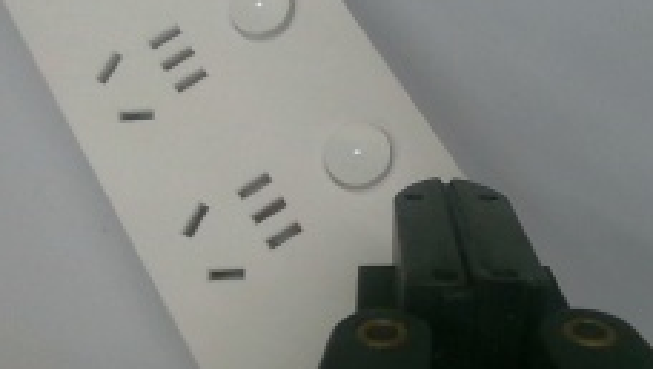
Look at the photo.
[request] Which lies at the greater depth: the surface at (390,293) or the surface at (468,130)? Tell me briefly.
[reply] That would be the surface at (468,130).
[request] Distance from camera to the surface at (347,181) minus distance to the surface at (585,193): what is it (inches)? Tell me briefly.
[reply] Estimated -1.0 inches.
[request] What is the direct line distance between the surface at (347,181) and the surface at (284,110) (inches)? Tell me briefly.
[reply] It's about 0.8 inches.
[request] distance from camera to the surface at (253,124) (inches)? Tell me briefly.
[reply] Depth: 5.3 inches.
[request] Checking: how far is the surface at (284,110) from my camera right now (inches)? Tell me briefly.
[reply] Close to 5.3 inches.
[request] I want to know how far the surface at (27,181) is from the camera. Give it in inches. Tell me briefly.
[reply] 6.8 inches.
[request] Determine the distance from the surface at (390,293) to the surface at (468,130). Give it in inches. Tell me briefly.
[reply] Best guess: 3.4 inches.
